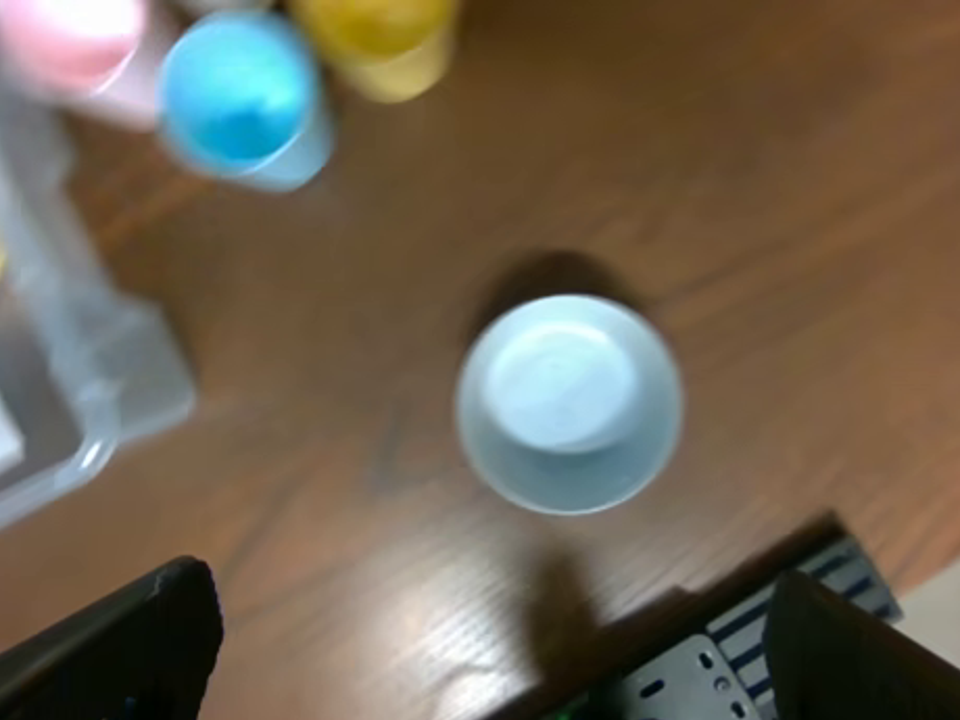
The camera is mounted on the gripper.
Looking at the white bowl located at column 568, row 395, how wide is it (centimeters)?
approx. 13.1 cm
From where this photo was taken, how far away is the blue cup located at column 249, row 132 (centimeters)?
approx. 38.8 cm
